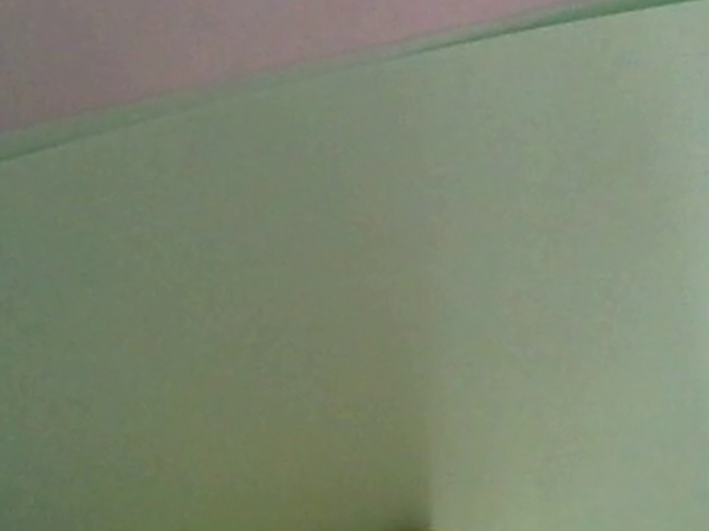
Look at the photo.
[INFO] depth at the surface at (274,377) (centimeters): 7.4
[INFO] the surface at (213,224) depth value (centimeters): 6.5
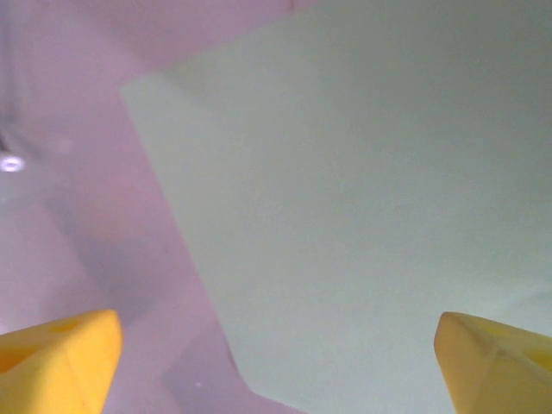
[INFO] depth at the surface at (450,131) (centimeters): 9.0
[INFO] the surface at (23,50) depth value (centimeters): 17.4
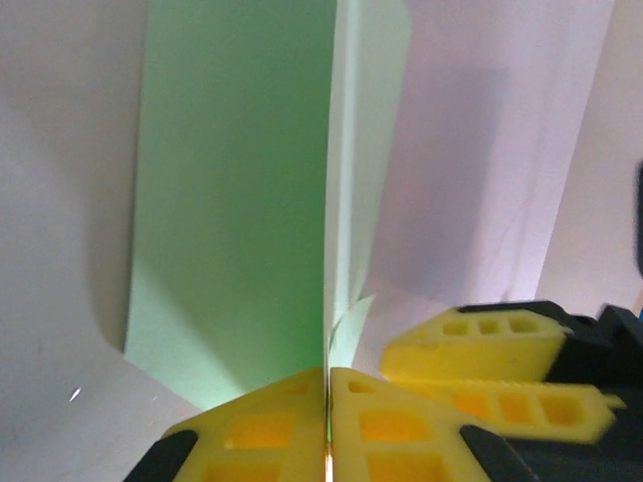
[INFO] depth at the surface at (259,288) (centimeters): 11.5
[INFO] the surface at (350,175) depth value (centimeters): 13.6
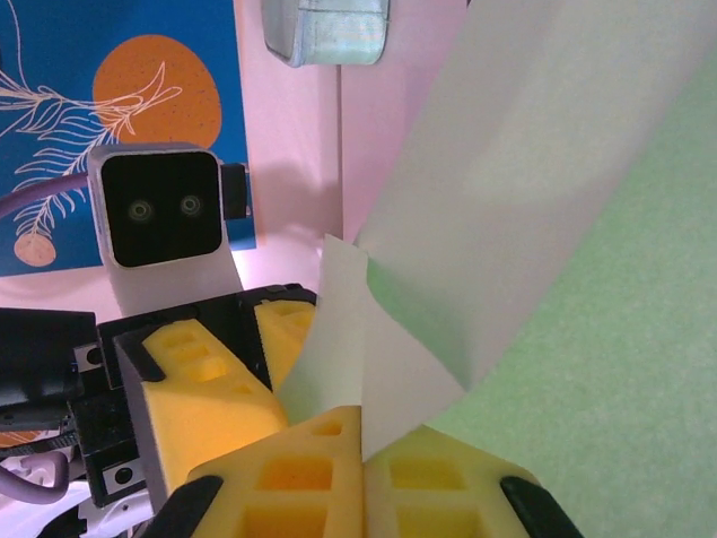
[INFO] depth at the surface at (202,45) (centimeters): 58.2
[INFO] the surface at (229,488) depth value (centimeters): 6.1
